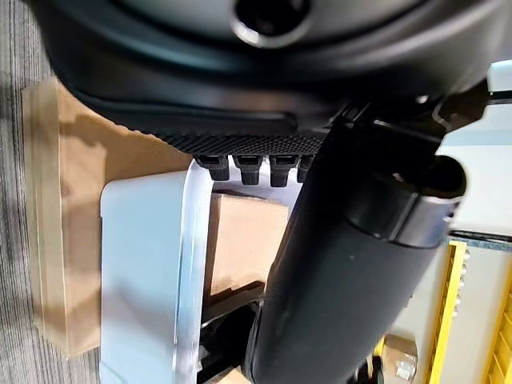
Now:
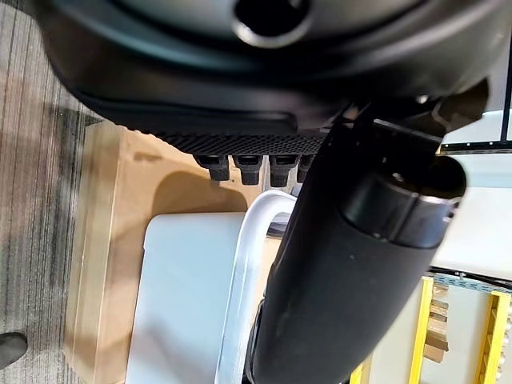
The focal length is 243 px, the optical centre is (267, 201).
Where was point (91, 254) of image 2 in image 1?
[45, 225]
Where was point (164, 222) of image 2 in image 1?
[117, 188]
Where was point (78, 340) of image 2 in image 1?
[46, 309]
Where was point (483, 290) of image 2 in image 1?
[443, 242]
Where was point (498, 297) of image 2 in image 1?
[455, 246]
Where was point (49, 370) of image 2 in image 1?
[23, 343]
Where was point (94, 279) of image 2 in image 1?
[52, 250]
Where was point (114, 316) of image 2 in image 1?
[79, 284]
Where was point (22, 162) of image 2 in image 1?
out of view
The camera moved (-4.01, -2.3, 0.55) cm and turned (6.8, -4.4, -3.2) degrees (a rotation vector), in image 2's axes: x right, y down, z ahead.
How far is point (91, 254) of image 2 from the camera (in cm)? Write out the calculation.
In image 1: (45, 225)
Lens distortion: small
Corrected for the turn = (45, 225) rotated by (-6.8, 4.4, 3.2) degrees = (72, 241)
Shift in x = 72 - 91 = -19 px
Pixels from centre = 72 - 267 = -195 px
Depth = (focal length * move right - pixels from centre * move ahead) / shift = (243 * (-4.01) - (-195) * 0.55) / (-19) = (-974.43 - (-107.25)) / (-19) = -867.18 / (-19) = 45.6 cm
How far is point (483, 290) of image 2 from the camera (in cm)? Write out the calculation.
In image 1: (443, 242)
Lens distortion: small
Corrected for the turn = (443, 242) rotated by (-6.8, 4.4, 3.2) degrees = (476, 287)
Shift in x = 476 - 483 = -7 px, too small to triangulate
Depth: about 118.8 cm
